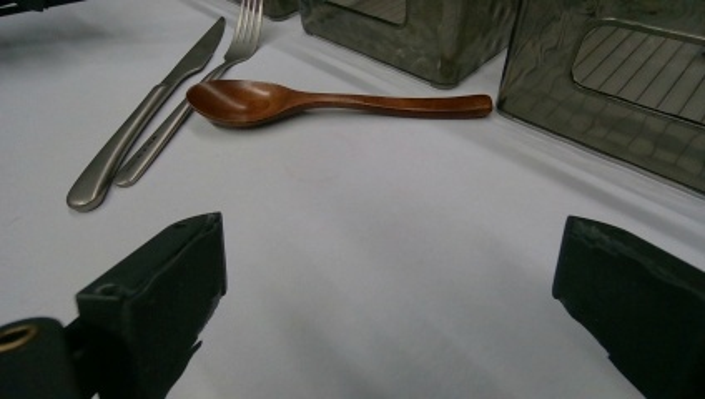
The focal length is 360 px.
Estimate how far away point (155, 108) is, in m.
0.240
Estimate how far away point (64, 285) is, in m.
0.160
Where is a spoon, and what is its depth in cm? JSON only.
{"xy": [236, 103], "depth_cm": 21.5}
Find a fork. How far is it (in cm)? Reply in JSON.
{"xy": [245, 35], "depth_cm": 30.0}
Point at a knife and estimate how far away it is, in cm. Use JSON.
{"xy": [87, 193], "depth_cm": 19.1}
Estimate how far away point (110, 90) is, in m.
0.269
